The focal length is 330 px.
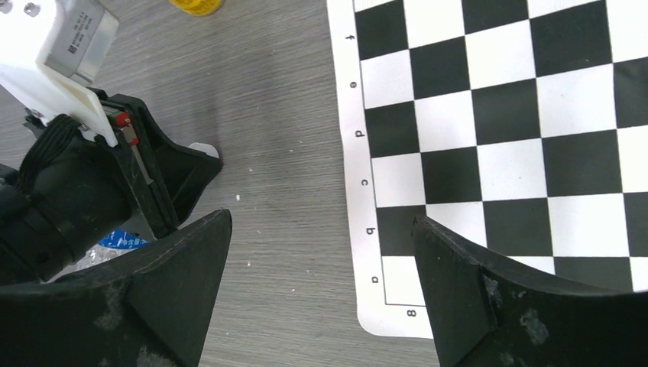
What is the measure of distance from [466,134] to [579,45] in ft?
0.260

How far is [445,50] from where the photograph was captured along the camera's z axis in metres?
0.224

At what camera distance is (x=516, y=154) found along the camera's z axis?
8.27 inches

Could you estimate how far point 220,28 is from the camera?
0.303m

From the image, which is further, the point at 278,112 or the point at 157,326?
the point at 278,112

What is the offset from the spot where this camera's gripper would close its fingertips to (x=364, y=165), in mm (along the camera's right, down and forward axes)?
(33, -31, 103)

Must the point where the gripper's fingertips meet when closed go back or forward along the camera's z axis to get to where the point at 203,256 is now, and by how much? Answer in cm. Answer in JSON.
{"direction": "back", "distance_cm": 3.0}

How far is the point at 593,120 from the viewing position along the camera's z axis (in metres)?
0.193

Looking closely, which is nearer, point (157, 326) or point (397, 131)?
point (157, 326)

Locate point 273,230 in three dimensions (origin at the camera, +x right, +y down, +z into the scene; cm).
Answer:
(-4.6, 4.0, 29.1)

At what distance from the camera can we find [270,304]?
297 mm

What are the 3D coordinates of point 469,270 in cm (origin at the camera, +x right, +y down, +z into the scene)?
(3.9, 2.3, 8.9)

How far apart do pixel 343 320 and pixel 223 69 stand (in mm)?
246

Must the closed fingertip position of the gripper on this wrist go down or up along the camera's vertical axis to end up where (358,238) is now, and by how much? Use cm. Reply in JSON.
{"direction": "down", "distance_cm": 2.6}

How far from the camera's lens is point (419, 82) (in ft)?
0.761

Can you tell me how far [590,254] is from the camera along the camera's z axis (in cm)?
19.7

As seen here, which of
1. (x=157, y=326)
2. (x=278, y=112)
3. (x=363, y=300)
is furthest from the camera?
(x=278, y=112)

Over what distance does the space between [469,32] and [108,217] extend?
25.5cm

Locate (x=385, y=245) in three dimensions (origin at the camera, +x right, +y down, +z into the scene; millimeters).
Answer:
(45, 46, 249)

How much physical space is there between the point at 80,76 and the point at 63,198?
0.216 feet

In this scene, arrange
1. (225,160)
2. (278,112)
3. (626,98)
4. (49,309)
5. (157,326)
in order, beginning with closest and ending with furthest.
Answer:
(49,309) < (157,326) < (626,98) < (278,112) < (225,160)

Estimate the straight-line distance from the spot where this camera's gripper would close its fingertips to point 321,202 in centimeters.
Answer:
12.1

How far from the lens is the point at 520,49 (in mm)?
206

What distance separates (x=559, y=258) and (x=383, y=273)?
0.114m

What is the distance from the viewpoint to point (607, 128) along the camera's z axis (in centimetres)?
19.0

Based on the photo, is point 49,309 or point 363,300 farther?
point 363,300

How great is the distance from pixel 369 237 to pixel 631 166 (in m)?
0.164
